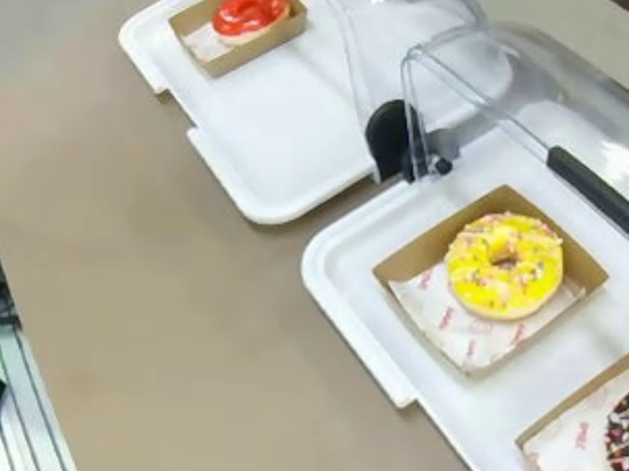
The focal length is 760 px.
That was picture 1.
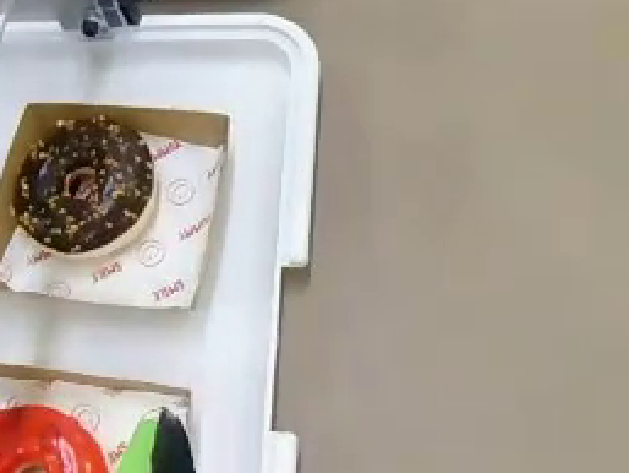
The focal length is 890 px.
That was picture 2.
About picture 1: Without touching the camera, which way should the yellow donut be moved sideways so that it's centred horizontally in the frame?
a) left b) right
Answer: a
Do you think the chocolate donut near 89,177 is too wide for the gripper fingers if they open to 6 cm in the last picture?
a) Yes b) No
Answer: a
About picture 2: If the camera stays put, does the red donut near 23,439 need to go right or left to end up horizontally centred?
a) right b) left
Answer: a
